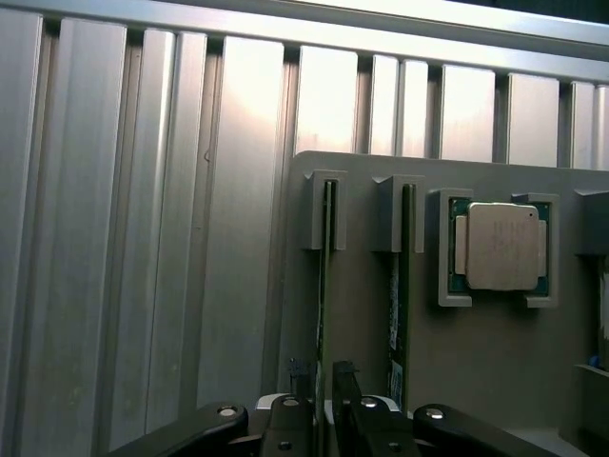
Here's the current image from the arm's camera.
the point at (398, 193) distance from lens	17.0 cm
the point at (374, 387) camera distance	18.6 cm
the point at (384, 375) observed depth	18.7 cm
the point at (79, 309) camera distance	17.9 cm
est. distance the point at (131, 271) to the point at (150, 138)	6.7 cm
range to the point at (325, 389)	17.5 cm
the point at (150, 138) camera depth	18.7 cm
